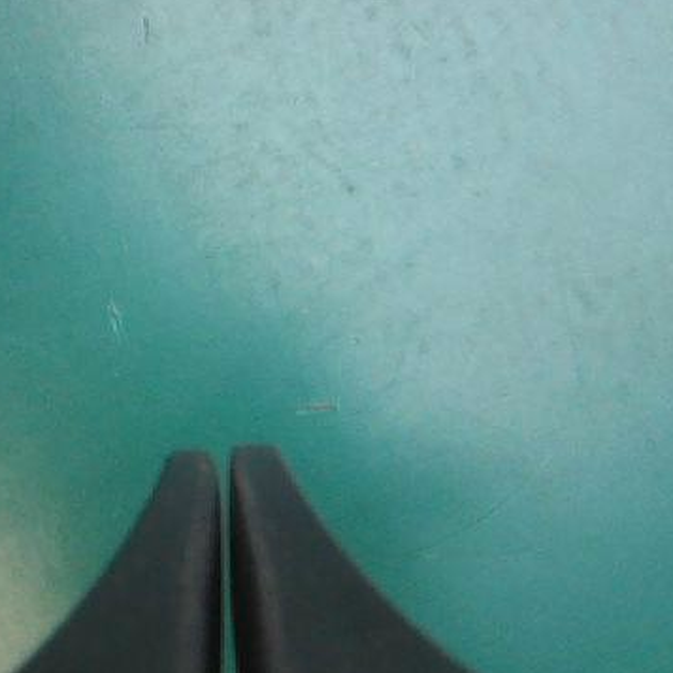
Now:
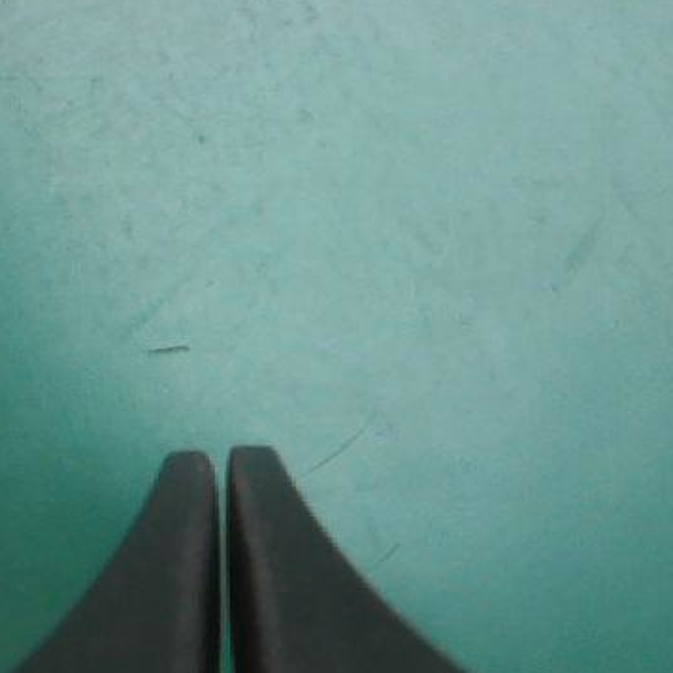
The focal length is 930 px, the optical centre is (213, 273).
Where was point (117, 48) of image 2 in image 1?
[263, 90]
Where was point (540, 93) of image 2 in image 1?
out of view
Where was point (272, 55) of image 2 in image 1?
[426, 96]
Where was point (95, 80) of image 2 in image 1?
[240, 126]
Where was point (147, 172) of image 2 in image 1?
[295, 225]
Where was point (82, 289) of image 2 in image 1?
[229, 346]
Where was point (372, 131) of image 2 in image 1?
[532, 179]
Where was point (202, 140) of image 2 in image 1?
[351, 190]
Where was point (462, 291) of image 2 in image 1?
[622, 354]
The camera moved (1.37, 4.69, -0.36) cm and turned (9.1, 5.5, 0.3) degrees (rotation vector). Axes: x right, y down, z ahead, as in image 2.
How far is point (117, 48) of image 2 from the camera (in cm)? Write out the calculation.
Match in image 1: (263, 90)
Lens distortion: small
Corrected for the turn = (263, 90) rotated by (-9.1, -5.5, -0.3) degrees = (173, 240)
Shift in y = 240 - 48 = 192 px
Pixels from centre = 240 - 273 = -33 px
Depth = (focal length * move down - pixels from centre * move ahead) / shift = (930 * 4.69 - (-33) * (-0.36)) / 192 = (4361.7 - 11.88) / 192 = 4349.82 / 192 = 22.7 cm
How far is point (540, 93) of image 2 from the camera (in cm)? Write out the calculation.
Match in image 1: out of view, so can't triangulate
Depth: about 22.7 cm
